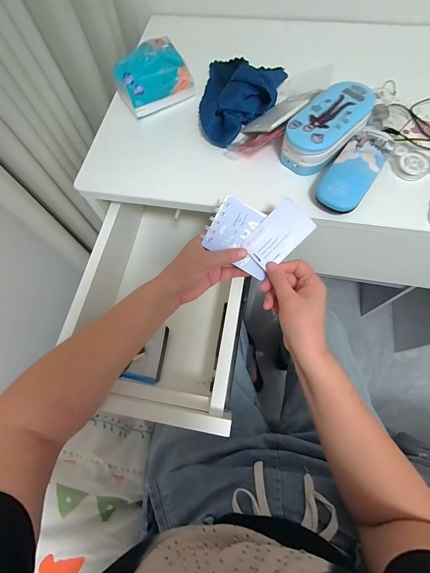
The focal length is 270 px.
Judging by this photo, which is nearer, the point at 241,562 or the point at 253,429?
the point at 241,562

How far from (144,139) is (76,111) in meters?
0.142

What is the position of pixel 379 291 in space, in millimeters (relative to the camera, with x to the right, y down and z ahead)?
(644, 21, 1051)

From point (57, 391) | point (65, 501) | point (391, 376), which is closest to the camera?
point (57, 391)

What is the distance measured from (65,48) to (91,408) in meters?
0.570

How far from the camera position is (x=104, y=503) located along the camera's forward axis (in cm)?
43.5

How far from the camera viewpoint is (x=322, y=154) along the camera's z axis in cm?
38.6

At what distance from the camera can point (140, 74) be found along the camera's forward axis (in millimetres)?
451

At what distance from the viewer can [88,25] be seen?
1.599ft

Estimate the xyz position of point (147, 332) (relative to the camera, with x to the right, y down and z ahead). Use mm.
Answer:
(-85, 58, 339)

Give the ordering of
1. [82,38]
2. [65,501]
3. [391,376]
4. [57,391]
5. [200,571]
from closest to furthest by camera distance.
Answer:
1. [200,571]
2. [57,391]
3. [65,501]
4. [82,38]
5. [391,376]

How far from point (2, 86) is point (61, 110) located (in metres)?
0.115

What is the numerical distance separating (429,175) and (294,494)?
48.5 cm

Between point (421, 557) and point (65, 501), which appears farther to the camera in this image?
point (65, 501)

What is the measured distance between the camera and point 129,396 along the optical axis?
1.217ft

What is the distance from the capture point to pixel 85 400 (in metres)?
0.294

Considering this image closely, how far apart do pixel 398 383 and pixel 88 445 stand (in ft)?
3.470

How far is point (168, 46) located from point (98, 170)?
9.32 inches

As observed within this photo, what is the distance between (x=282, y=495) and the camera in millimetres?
335

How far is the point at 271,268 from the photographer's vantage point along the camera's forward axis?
342 mm

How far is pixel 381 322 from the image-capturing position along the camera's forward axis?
1.076 meters

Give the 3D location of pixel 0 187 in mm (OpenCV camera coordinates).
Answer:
(-386, -179, 483)

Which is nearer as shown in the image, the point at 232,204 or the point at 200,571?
the point at 200,571
